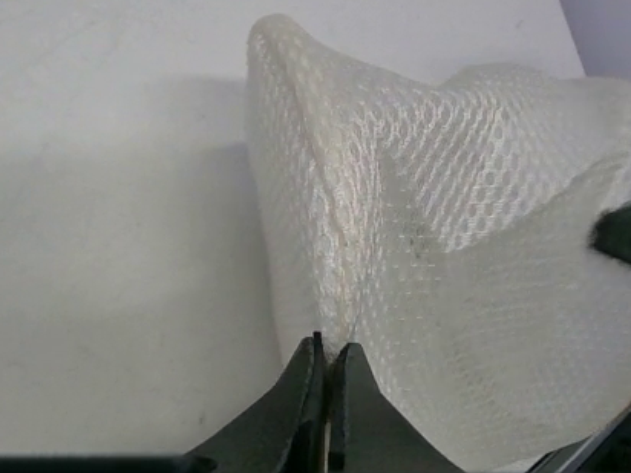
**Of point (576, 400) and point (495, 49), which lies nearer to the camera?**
point (576, 400)

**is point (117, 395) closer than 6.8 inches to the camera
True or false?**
false

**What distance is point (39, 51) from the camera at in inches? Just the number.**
9.6

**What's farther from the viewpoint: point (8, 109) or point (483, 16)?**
point (483, 16)

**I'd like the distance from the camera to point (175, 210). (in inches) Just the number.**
10.2

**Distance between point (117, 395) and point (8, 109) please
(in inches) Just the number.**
4.4

